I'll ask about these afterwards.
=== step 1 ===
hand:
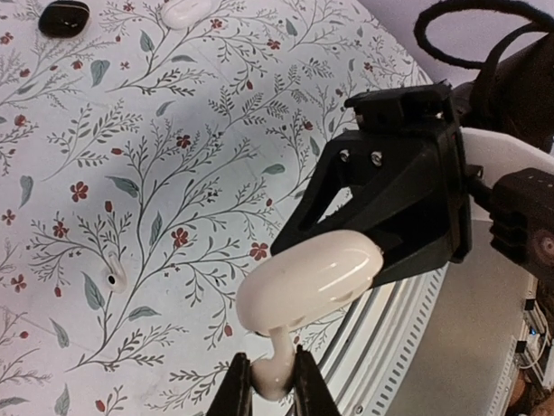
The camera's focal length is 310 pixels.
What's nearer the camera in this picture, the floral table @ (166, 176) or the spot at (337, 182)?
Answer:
The spot at (337, 182) is nearer the lens.
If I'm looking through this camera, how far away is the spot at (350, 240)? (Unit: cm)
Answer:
9.5 centimeters or so.
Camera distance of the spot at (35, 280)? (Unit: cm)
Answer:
It's roughly 18.8 centimeters from the lens.
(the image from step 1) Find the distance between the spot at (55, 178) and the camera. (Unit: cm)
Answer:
About 21.1 centimeters from the camera.
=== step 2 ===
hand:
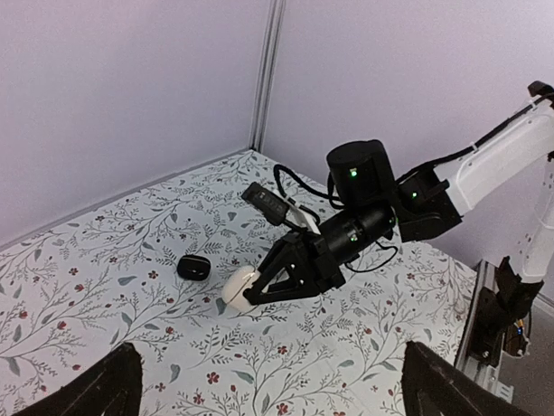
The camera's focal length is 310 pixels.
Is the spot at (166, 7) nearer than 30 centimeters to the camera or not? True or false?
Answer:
False
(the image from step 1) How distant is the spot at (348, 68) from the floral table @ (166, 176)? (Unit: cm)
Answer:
About 29.9 centimeters.
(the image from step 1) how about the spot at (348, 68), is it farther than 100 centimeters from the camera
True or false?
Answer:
False
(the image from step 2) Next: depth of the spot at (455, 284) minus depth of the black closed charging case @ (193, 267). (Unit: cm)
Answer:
Around 8.9 centimeters deeper.
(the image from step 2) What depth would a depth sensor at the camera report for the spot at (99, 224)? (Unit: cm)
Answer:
Maybe 53.3 centimeters.
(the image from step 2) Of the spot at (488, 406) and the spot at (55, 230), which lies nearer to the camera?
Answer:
Pretty sure it's the spot at (488, 406).
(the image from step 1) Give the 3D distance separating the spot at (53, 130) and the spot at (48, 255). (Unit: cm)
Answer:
Estimated: 10.8 centimeters.
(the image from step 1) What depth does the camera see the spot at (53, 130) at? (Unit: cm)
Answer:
About 21.6 centimeters.
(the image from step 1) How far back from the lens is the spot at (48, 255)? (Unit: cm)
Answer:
Maybe 19.8 centimeters.
